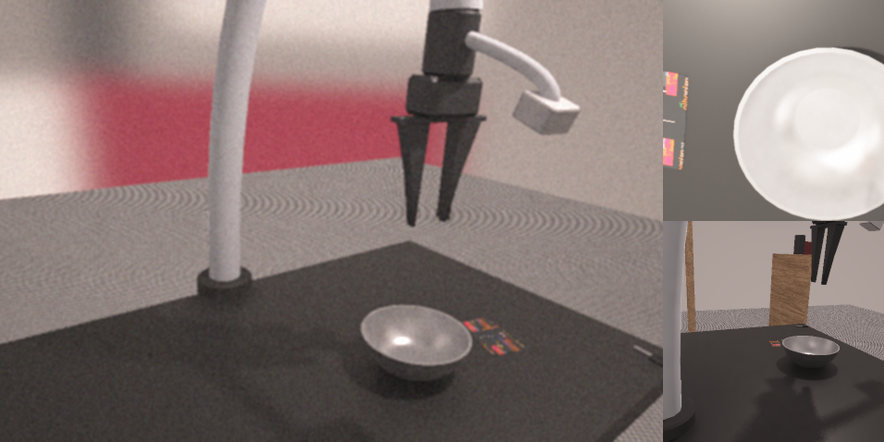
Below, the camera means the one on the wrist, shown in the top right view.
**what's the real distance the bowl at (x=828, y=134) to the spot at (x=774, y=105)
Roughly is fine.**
A straight line from the bowl at (x=828, y=134) to the spot at (x=774, y=105) would be 0.05 m long.

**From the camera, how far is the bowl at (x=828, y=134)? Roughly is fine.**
The camera's distance to the bowl at (x=828, y=134) comes out to 0.33 m.

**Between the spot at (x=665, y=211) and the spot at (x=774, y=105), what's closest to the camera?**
Of the spot at (x=665, y=211) and the spot at (x=774, y=105), the one in front from the camera's view is the spot at (x=774, y=105).

